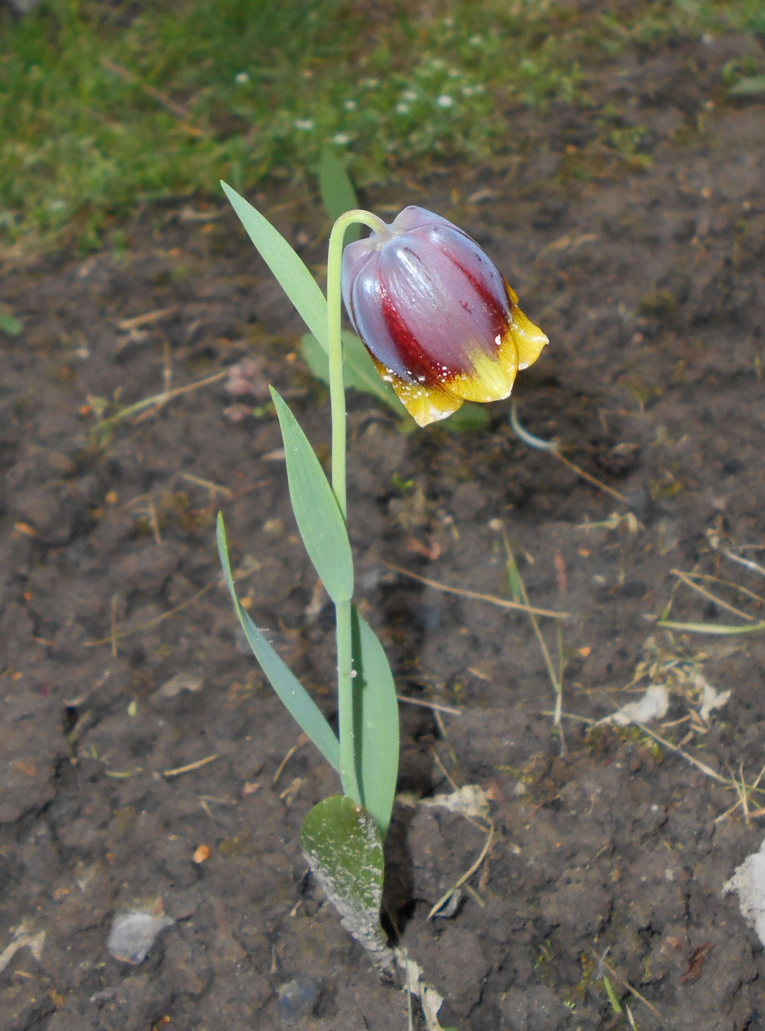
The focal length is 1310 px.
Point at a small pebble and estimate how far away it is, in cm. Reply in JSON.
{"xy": [135, 934], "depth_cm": 22.4}
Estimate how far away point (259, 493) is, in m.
0.29
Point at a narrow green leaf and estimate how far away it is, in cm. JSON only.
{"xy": [280, 671], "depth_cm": 19.9}
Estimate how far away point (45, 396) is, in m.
0.32
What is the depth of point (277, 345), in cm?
33.0
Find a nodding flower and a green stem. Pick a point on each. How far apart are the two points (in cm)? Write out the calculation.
Nodding flower: at (435, 315), depth ≈ 17.9 cm
Green stem: at (339, 491), depth ≈ 19.2 cm
Gap in the image plane ≈ 2.7 cm
Depth gap = 19.2 − 17.9 = 1.3 cm
Straight-line distance = √(gap in the image plane² + depth gap²) = √(2.7² + 1.3²) = 3.0 cm
